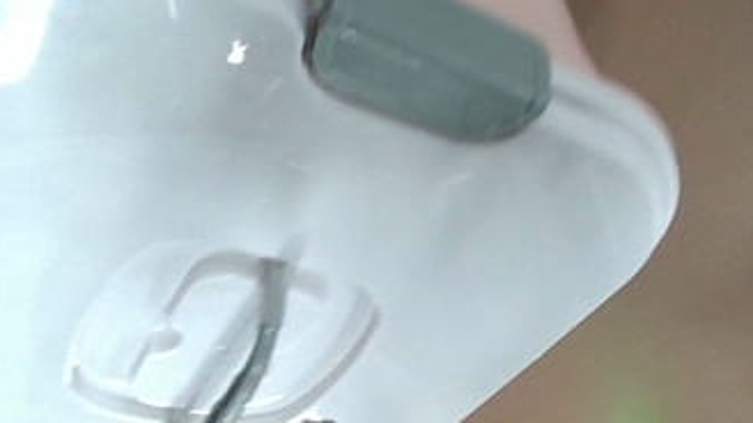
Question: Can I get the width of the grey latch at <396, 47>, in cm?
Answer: 3.4

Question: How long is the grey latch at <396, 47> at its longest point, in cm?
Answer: 6.5

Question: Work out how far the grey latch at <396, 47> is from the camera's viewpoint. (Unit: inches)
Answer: 8.7

